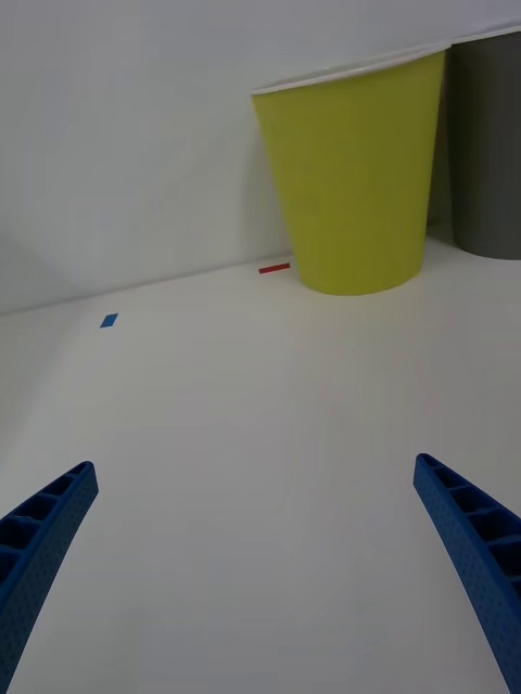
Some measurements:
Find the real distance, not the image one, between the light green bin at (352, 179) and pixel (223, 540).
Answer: Straight line: 13.7 inches.
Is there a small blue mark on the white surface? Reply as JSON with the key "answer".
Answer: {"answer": "yes"}
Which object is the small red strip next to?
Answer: The small red strip is next to the base of the yellow-green bin.
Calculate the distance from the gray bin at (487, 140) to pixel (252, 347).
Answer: My estimate is 12.9 inches.
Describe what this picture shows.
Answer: Two blue gripper fingers reach over a white surface with a yellow-green bin and a dark gray bin at the back, plus small blue and red marks near a white wall.
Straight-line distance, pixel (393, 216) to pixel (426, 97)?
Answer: Looks like 4.4 inches.
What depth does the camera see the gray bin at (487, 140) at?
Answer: Around 17.3 inches.
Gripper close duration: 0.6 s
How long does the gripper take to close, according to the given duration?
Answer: The gripper close duration is 0.6 s.
